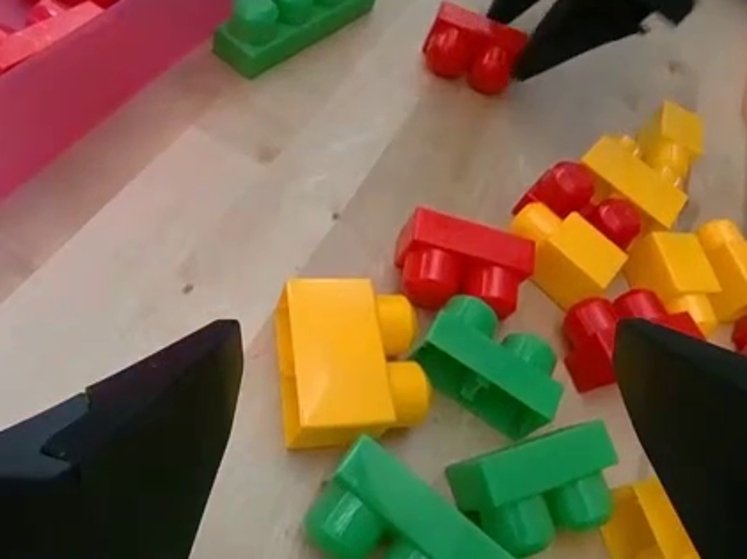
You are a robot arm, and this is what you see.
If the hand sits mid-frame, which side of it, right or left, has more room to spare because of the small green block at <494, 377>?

left

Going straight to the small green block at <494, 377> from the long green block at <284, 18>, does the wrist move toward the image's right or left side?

right

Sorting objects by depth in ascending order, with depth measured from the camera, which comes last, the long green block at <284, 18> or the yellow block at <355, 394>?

the long green block

